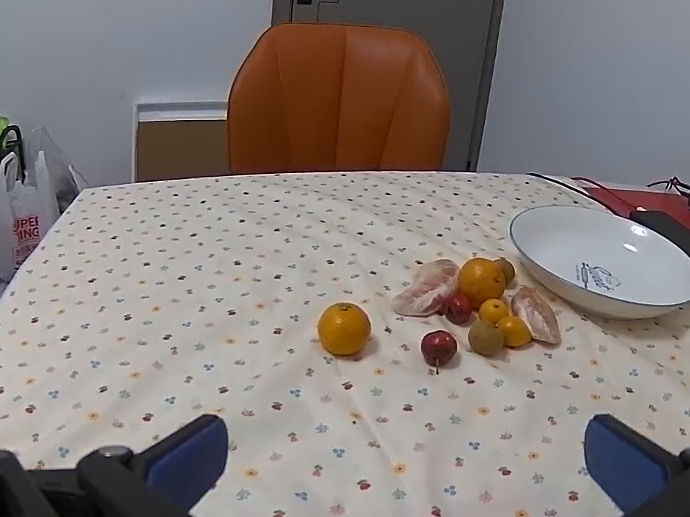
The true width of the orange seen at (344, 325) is 4 centimeters.
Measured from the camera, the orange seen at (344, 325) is 39 centimeters away.
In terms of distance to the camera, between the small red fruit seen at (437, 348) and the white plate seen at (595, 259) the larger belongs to the white plate.
